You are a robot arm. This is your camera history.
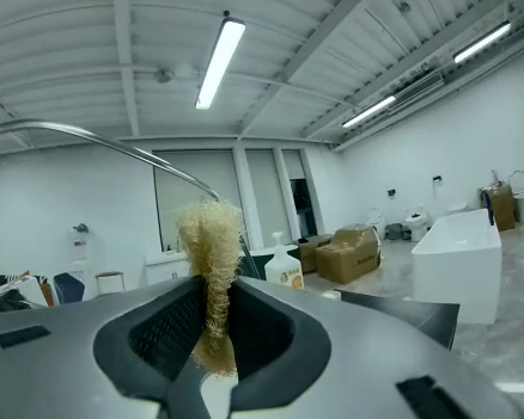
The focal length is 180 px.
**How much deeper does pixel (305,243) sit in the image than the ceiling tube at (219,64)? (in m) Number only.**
1.82

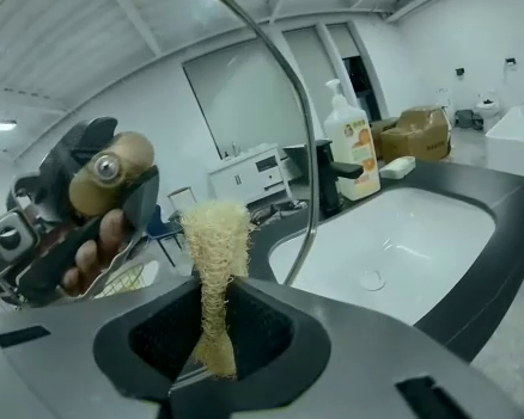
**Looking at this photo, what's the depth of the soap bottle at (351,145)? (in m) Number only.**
0.43

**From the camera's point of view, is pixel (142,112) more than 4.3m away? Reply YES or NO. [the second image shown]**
NO

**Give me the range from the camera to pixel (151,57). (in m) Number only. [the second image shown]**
1.92

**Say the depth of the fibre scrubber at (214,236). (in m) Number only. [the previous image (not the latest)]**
0.09

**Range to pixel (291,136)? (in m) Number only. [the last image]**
3.16

